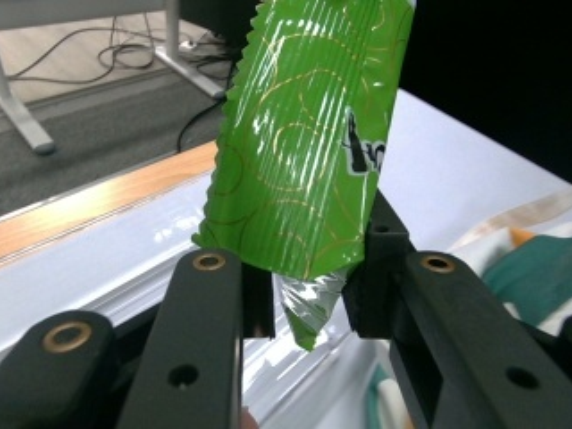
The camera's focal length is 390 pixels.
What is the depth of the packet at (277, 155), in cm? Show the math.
True size ~ 3.9 cm
Edge pixels: (218, 141), (378, 179)
Apparent size = sqrt((378 - 218)**2 + (179 - 141)**2) = 164 px
Depth = focal length * true size / apparent size = 390 * 3.9 / 164 = 9.3 cm
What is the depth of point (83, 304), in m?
0.281
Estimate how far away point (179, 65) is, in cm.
187.7
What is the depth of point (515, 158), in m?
0.552
